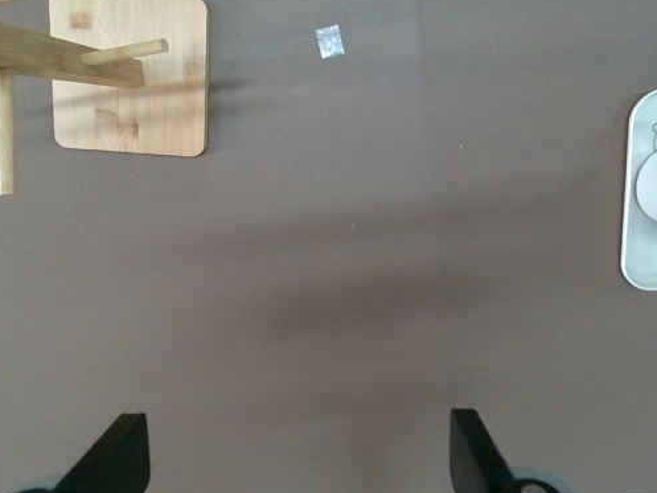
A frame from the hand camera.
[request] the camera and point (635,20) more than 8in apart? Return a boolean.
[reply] True
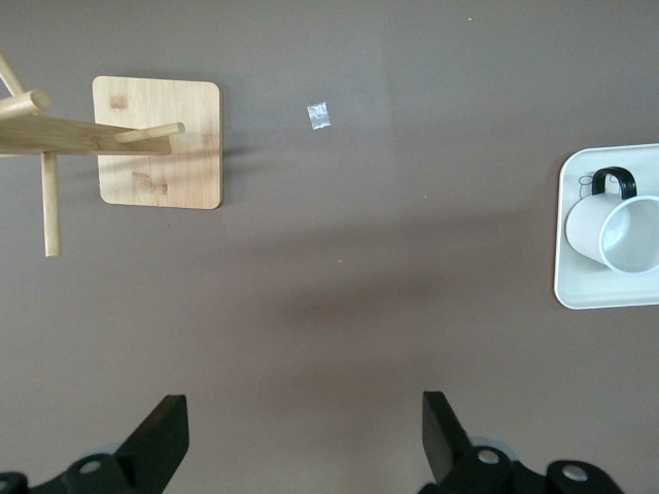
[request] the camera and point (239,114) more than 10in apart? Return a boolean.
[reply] True
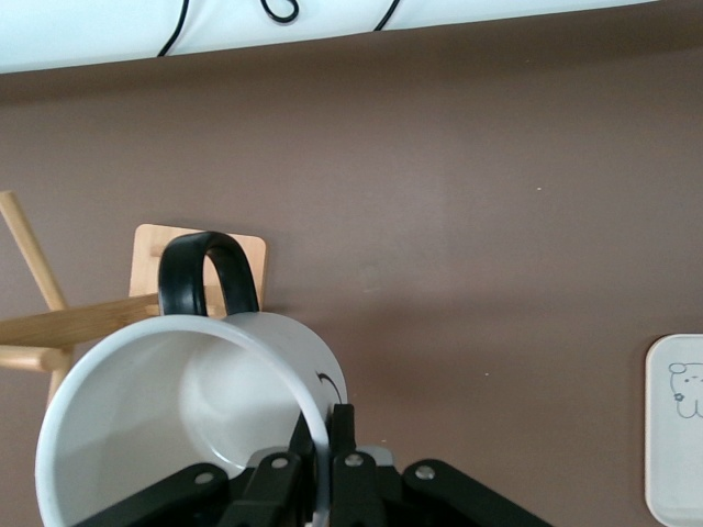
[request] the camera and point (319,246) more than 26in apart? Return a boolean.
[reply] False
